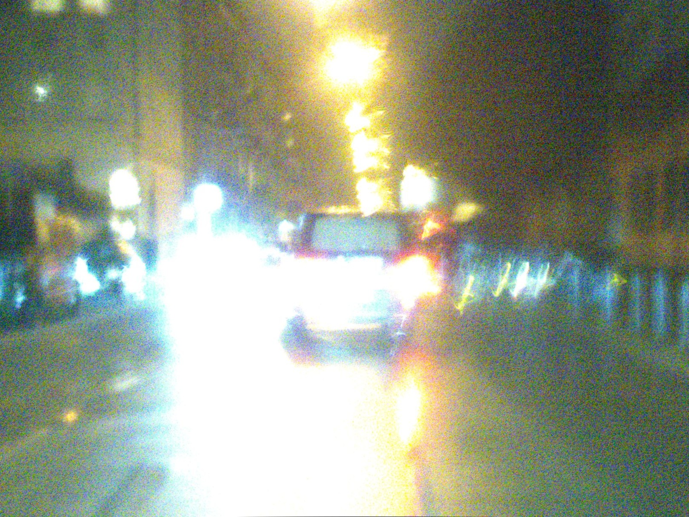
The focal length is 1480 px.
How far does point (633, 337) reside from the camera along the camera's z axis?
841 inches

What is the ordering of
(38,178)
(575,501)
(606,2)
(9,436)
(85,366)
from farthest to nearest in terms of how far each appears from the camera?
1. (38,178)
2. (606,2)
3. (85,366)
4. (9,436)
5. (575,501)

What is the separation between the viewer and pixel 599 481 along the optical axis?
9374 mm

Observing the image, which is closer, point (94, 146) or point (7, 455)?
point (7, 455)

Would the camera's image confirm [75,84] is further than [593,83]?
Yes

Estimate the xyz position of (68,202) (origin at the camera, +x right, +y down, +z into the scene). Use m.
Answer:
(-9.10, -1.83, 48.71)

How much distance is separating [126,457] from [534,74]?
36.5 meters

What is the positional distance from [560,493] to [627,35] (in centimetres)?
3632

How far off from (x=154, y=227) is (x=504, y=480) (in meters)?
50.3

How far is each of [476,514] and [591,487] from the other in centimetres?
108

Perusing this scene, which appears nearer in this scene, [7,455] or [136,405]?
[7,455]

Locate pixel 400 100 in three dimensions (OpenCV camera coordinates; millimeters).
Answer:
(1364, -3849, 36115)

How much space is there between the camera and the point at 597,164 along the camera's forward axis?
45.8 meters

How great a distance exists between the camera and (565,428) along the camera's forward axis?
1202cm

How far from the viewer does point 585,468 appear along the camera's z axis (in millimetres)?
9952

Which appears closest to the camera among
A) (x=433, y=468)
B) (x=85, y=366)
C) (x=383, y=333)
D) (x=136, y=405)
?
(x=433, y=468)

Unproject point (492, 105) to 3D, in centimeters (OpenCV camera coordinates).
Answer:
(359, -369, 3576)

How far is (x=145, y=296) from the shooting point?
3405 centimetres

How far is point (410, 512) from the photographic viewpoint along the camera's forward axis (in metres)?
8.24

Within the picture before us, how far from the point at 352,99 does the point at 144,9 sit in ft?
64.1

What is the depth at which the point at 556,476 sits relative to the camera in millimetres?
9634

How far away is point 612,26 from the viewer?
142 feet

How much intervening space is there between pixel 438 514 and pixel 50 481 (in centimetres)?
251
